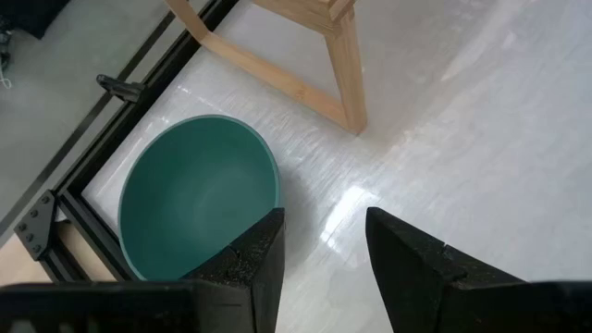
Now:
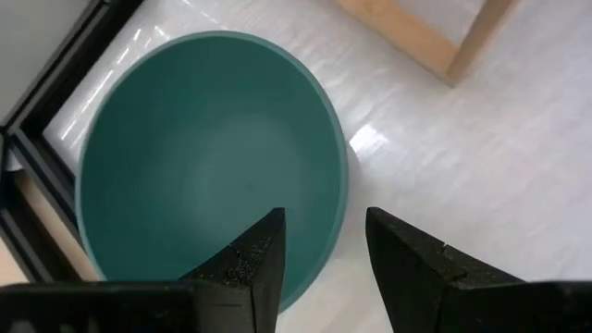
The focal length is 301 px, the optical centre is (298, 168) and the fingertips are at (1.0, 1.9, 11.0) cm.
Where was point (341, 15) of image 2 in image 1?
[285, 98]
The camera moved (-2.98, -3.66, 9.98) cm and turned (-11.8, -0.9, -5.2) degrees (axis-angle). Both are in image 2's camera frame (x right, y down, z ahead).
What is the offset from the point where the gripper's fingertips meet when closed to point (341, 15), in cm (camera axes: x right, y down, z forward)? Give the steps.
In image 1: (285, 98)
Lens distortion: small
Without the rotation = (285, 98) rotated by (11.8, 0.9, 5.2) degrees = (299, 28)
Disparity in x = 299 - 341 = -42 px
Pixels from centre = 299 - 298 = 1 px
Depth = (focal length × move right - pixels from centre × move ahead) / disparity = (301 × (-2.98) - 1 × 9.98) / (-42) = (-896.98 - 9.98) / (-42) = -906.96 / (-42) = 21.6 cm
Right of the camera = (x - centre x) × depth / focal length = (341 - 298) × 21.6 / 301 = 3.1 cm
Down from the camera = (y - centre y) × depth / focal length = (15 - 168) × 21.6 / 301 = -11.0 cm
From the fingertips = (right, down, depth) - fingertips = (3.1, -11.0, 21.6) - (1.0, 1.9, 11.0) = (2.1, -12.9, 10.6) cm
Between the fingers? no
